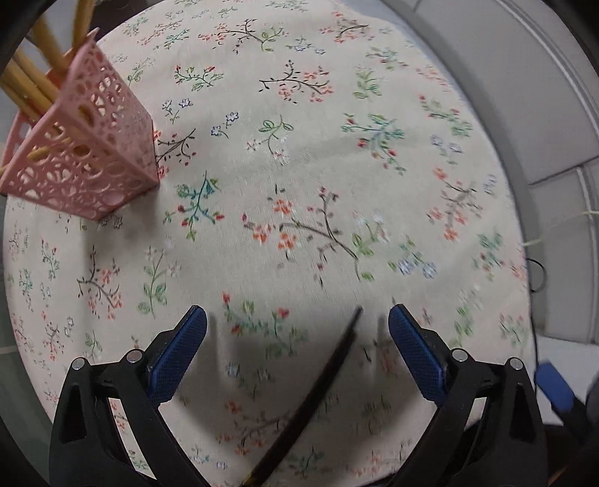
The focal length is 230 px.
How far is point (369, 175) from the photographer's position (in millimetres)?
139

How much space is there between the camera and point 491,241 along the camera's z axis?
0.454 feet

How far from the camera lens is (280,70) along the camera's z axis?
0.476 feet

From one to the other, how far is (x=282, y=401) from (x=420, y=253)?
5.08 inches

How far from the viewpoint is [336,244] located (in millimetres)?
132

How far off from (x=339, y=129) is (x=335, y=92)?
0.037 metres

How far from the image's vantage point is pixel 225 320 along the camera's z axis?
124 mm

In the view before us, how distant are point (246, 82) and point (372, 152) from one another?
10.9 cm

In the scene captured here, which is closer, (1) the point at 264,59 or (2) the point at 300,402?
(2) the point at 300,402

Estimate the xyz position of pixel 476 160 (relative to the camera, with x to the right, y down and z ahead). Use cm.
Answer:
(15.0, -7.2, 14.4)

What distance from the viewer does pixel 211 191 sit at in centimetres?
13.1

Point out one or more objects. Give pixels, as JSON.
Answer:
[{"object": "pink holder", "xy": [86, 149]}]

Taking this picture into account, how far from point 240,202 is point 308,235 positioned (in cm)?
4.4

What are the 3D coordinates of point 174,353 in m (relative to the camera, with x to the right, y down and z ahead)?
(-0.050, 0.044, 0.076)

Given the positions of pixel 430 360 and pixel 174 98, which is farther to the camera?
pixel 174 98

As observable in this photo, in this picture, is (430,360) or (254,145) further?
(254,145)

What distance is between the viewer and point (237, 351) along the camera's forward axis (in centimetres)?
12.3

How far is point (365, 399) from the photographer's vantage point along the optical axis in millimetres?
122
